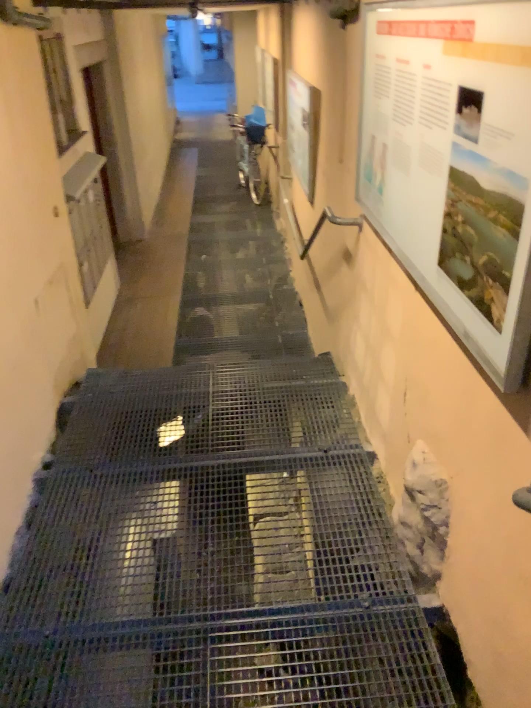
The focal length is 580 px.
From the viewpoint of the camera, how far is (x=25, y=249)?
293 cm

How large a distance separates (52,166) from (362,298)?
199 centimetres

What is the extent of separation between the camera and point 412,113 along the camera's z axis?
6.90 feet

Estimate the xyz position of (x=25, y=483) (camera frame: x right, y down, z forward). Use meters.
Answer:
(-1.15, 0.66, 2.80)

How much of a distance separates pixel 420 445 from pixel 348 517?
0.54 m

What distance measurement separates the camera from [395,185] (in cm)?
237

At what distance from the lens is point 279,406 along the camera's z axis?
3.38m

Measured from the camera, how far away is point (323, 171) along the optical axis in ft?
14.4

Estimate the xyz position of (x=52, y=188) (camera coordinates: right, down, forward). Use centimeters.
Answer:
(-125, -93, 343)

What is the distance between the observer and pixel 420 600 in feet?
7.68

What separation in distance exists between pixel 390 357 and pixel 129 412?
5.12 feet

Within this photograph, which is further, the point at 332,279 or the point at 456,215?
the point at 332,279

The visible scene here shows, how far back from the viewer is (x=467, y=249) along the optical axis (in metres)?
1.68

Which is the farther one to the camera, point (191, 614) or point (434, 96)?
point (191, 614)

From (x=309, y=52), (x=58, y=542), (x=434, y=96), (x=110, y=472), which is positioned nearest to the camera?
(x=434, y=96)

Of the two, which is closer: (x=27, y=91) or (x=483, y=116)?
(x=483, y=116)

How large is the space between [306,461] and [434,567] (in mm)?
864

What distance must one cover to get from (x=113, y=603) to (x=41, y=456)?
1.05 meters

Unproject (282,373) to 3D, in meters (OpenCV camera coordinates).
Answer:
(0.11, 0.17, 3.70)

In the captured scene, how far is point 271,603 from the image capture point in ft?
7.41

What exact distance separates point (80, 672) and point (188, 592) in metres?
0.47

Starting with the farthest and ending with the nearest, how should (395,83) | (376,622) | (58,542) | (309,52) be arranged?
1. (309,52)
2. (58,542)
3. (395,83)
4. (376,622)

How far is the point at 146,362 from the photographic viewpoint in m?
4.60
